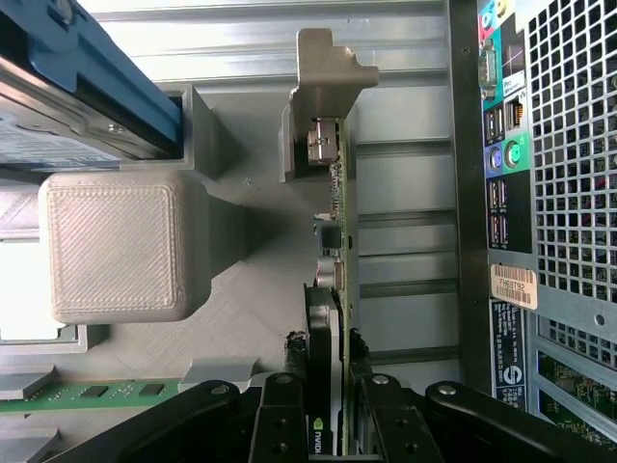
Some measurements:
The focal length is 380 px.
Guess how far the surface at (539, 269) is from the lens.
Roughly 161 millimetres from the viewpoint.
What's the camera's distance to the surface at (245, 434)?
The surface at (245, 434) sits about 98 millimetres away.
What's the length of the vector from the surface at (245, 434) to the gpu located at (333, 280)?
roughly 66 millimetres
For the gpu located at (333, 280) and the surface at (410, 186), which is farther from the camera?
The surface at (410, 186) is farther.
which is deeper the surface at (99, 275) or the surface at (549, 372)
The surface at (549, 372), I'd say.
So is the surface at (455, 231) further from the camera than 430 millimetres, would you say? Write 1 for yes and 0 for no.
0
Let me check the distance from the surface at (99, 275) to the surface at (549, 372).
Close to 208 millimetres.
